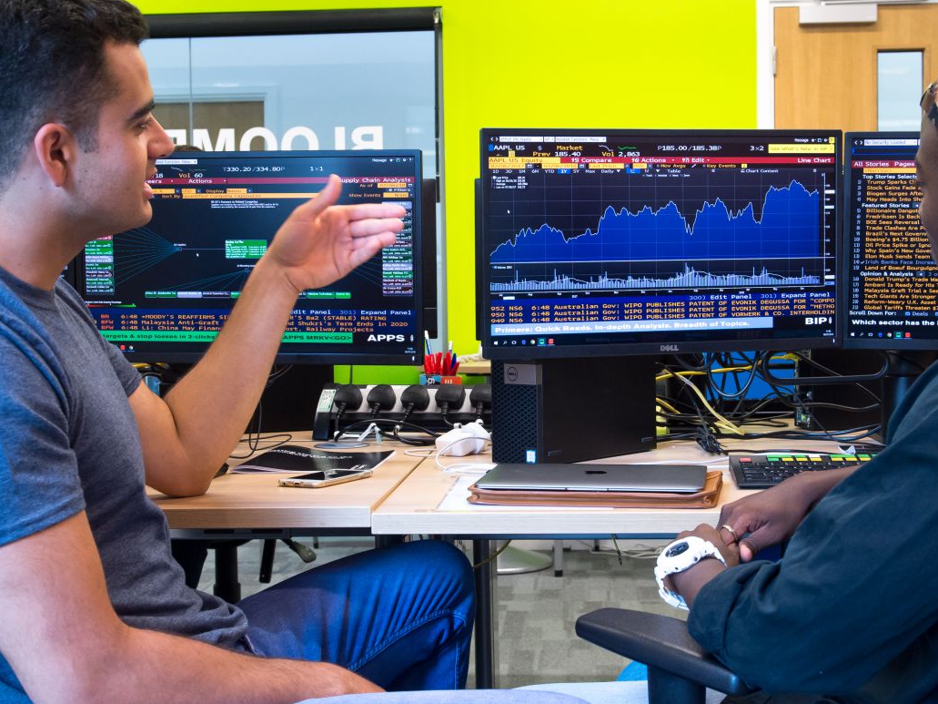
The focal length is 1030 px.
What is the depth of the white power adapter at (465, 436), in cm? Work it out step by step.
Opposite edges: (434, 445), (490, 436)
Physical size ≈ 10.9 cm
Apparent size = √((490 - 434)² + (445 - 436)²) = 57 px
Distance = focal length · physical size / apparent size = 1030 · 10.9 / 57 = 197.0 cm
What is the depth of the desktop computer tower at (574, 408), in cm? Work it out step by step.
Opposite edges: (492, 411), (655, 407)
Physical size ≈ 30.0 cm
Apparent size = √((655 - 492)² + (411 - 407)²) = 163 px
Distance = focal length · physical size / apparent size = 1030 · 30.0 / 163 = 189.6 cm
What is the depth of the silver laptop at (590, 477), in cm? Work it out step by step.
Opposite edges: (480, 478), (706, 478)
Physical size ≈ 36.0 cm
Apparent size = 706 - 480 = 226 px
Distance = focal length · physical size / apparent size = 1030 · 36.0 / 226 = 164.1 cm
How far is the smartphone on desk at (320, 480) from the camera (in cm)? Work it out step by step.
Opposite edges: (279, 484), (372, 472)
Physical size ≈ 15.8 cm
Apparent size = √((372 - 279)² + (484 - 472)²) = 94 px
Distance = focal length · physical size / apparent size = 1030 · 15.8 / 94 = 173.1 cm
